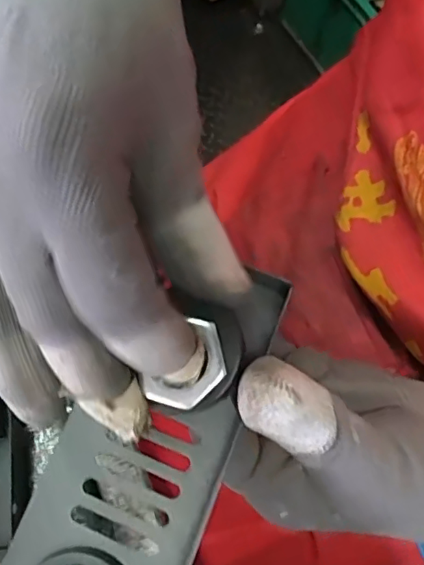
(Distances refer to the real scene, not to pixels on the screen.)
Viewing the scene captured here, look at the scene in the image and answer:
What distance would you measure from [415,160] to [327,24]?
1.084 meters

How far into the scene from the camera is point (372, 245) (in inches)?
11.46

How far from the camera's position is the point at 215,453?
0.591ft

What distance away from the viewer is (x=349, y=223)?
0.303 metres

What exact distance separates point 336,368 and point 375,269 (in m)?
0.074

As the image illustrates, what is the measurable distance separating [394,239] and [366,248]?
1.4cm

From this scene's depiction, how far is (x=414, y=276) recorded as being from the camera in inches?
10.81

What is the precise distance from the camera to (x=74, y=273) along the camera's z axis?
0.126 m

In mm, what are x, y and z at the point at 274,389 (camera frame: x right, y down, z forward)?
(17, 31, 162)

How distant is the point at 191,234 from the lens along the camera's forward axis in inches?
6.33

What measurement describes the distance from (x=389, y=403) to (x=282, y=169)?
20.9cm

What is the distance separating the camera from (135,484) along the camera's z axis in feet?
0.574

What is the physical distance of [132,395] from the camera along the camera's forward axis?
6.37 inches

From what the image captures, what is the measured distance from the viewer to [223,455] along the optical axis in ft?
0.591

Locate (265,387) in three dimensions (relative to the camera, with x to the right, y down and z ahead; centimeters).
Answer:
(1.5, 3.0, 16.1)

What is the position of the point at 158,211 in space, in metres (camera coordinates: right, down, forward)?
(-0.016, -0.020, 0.156)
